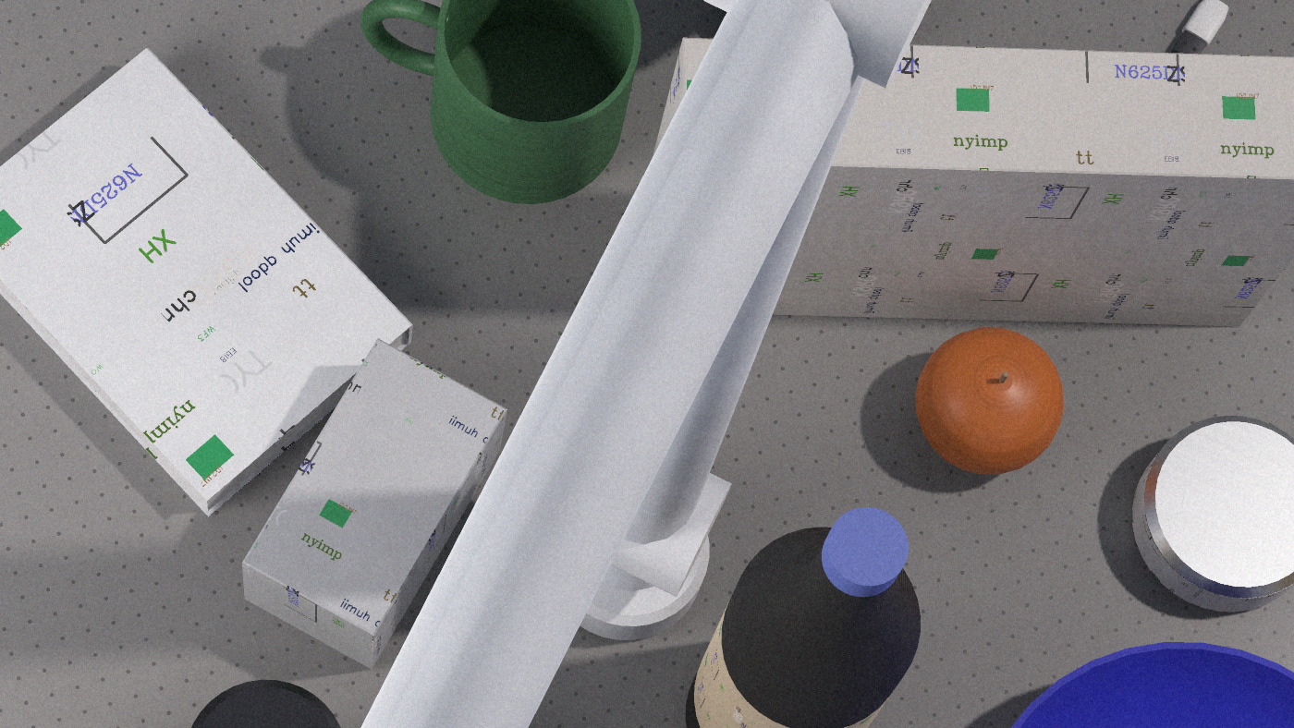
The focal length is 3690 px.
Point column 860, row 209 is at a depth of 5.1 ft.
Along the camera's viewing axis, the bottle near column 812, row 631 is 4.7 ft out.
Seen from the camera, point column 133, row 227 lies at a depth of 5.4 ft.
